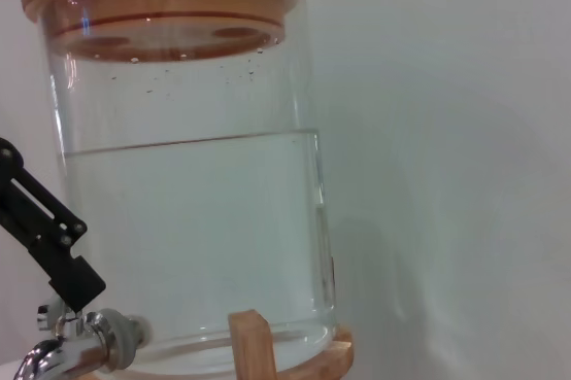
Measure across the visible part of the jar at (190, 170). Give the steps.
True size: about 13.8 cm
Edges: (66, 184), (319, 156)
Size in pixels = sqrt((319 - 66)^2 + (184 - 156)^2) = 255 px
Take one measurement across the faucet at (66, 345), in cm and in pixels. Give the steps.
True size: about 3.9 cm
Edges: (47, 305), (80, 375)
Size in pixels = sqrt((80 - 47)^2 + (375 - 305)^2) = 77 px
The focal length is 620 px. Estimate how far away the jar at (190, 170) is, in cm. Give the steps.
Depth = focal length * true size / size in pixels = 620 * 13.8 / 255 = 33.6 cm
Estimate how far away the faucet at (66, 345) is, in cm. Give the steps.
Depth = focal length * true size / size in pixels = 620 * 3.9 / 77 = 31.4 cm
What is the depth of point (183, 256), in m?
0.323
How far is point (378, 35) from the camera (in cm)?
44.2
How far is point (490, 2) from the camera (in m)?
0.385
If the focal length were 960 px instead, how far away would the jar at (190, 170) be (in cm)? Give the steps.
Depth = focal length * true size / size in pixels = 960 * 13.8 / 255 = 52.0 cm
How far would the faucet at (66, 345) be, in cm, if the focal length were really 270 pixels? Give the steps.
Depth = focal length * true size / size in pixels = 270 * 3.9 / 77 = 13.7 cm
